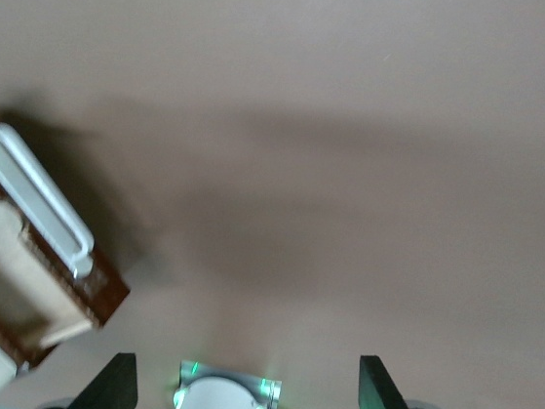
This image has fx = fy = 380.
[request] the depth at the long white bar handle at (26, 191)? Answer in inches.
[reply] 16.5 inches
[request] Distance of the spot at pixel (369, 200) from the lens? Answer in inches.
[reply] 20.9 inches
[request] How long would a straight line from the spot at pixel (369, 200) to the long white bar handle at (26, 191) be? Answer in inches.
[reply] 16.7 inches
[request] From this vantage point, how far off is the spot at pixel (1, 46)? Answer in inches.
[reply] 20.3 inches
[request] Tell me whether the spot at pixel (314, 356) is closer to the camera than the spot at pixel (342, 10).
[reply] No
